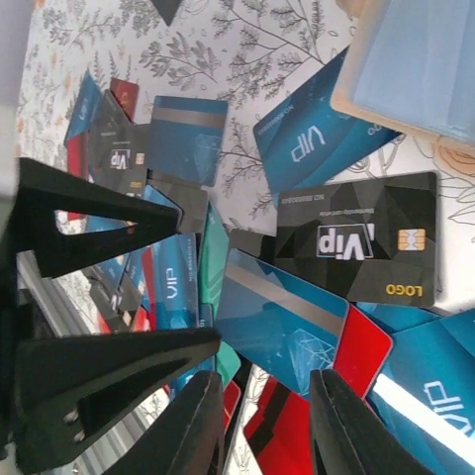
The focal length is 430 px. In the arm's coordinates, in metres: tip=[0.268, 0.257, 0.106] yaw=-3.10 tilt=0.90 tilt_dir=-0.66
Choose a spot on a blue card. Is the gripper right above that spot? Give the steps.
Blue card: at (280, 317)
Going straight down, the gripper lands at: (442, 345)
Error right in the image ≈ -0.083 m
Error up in the image ≈ 0.006 m
Image right, in the arm's axes = (cos(yaw), sin(yaw)) = (cos(-3.10), sin(-3.10)) = (-0.999, -0.042)
Image up, in the arm's axes = (-sin(yaw), cos(yaw)) = (0.042, -0.999)
Move = error right * image right + error up * image up = -0.083 * (-0.999, -0.042) + 0.006 * (0.042, -0.999) = (0.083, -0.003) m
Target = tip + move = (0.268, 0.257) + (0.083, -0.003) = (0.351, 0.254) m
Length of the move = sqrt(0.083^2 + (-0.003)^2) = 0.083 m
Lined up (within 0.02 m)? 0.083 >= 0.02, so no
